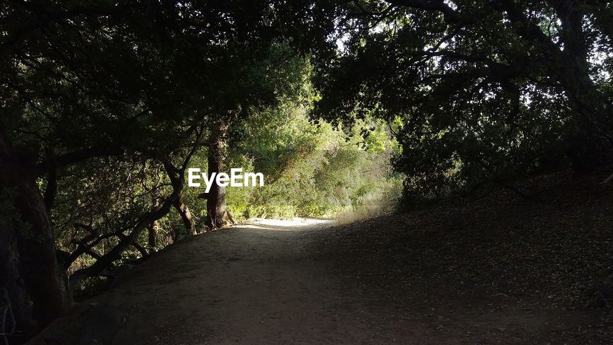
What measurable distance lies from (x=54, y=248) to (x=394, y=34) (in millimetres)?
6946

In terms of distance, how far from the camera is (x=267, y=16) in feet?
25.6

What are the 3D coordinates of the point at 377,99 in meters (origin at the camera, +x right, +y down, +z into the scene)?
(1.43, -1.47, 10.50)

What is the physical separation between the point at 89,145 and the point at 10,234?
322cm

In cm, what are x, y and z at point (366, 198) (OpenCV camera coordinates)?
(291, 124, 2495)

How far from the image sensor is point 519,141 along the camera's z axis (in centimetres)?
921

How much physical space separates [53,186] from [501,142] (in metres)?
7.65

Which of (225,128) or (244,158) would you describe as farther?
(244,158)

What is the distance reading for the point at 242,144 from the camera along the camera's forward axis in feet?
53.0

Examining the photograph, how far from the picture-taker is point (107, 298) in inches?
311

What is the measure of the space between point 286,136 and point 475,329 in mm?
14471

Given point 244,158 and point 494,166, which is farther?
point 244,158

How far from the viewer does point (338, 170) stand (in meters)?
26.1

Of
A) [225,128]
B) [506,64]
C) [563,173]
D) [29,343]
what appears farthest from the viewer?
[225,128]

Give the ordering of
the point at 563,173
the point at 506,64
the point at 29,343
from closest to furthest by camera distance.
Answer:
the point at 29,343, the point at 506,64, the point at 563,173

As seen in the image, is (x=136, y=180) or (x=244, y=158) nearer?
(x=136, y=180)

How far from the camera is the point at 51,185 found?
28.7 ft

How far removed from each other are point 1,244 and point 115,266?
7.41m

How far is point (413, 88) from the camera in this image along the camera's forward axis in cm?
991

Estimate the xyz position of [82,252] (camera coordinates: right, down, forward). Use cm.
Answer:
(-475, 169, 1093)

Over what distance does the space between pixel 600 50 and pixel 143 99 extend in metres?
7.85

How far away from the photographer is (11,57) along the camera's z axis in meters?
8.74

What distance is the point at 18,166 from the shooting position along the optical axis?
7.26 meters
